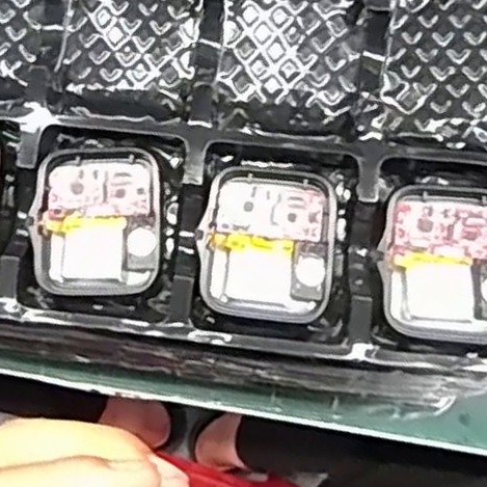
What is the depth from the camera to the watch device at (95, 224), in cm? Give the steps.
Edge pixels: (95, 151), (95, 298)
Physical span across the view: about 4.3 cm
Span in the image = 298 - 151 = 147 px
Focal length: about 750 px
Distance from the camera = focal length * physical span / span in the image = 750 * 4.3 / 147 = 21.9 cm
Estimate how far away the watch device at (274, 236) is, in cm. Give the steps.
Edge pixels: (266, 170), (266, 322)
Physical span across the view: about 4.4 cm
Span in the image = 322 - 170 = 152 px
Distance from the camera = focal length * physical span / span in the image = 750 * 4.4 / 152 = 21.7 cm
